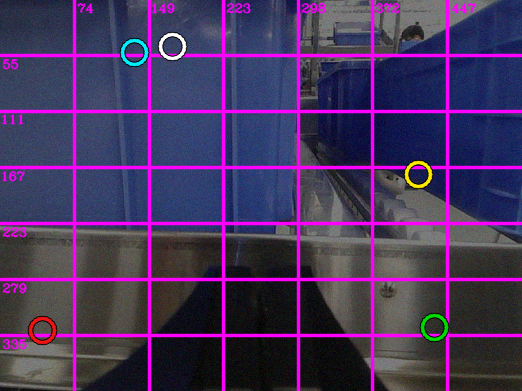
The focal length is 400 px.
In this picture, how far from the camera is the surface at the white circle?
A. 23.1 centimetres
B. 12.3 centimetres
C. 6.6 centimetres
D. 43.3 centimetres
A

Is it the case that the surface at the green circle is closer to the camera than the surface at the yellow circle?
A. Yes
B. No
A

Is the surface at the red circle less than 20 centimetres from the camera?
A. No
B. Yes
A

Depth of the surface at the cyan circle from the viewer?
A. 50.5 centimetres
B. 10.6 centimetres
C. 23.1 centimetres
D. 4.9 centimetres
C

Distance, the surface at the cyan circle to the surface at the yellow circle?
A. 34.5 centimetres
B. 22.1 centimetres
A

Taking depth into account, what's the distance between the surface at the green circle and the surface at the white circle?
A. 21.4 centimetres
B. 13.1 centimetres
A

